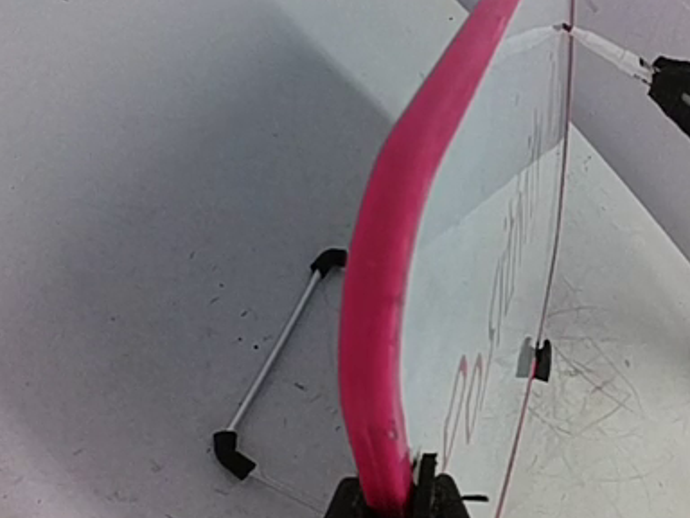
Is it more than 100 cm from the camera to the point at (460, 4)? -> no
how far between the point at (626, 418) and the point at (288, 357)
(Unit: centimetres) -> 27 cm
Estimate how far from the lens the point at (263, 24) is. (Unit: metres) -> 0.49 m
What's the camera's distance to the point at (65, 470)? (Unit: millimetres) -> 253 mm
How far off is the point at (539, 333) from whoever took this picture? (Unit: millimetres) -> 438 mm
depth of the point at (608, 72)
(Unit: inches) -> 25 in
